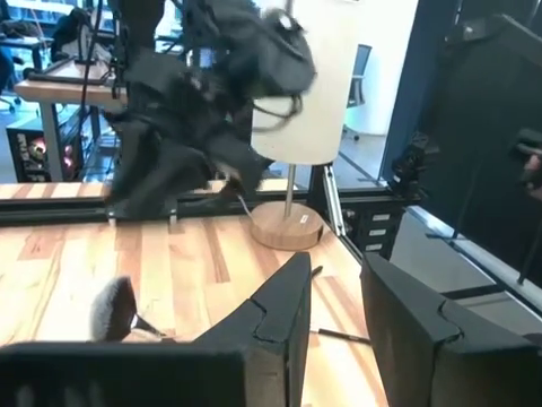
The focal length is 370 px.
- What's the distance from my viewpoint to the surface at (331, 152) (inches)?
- ~24.7 inches.
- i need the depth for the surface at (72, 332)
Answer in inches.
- ~18.9 inches.
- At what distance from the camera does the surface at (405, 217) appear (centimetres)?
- ~283.8 centimetres.
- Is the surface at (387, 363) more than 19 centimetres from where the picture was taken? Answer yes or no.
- No.
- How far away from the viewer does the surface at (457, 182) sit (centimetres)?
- ~248.4 centimetres.
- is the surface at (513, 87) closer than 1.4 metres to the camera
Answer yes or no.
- No.
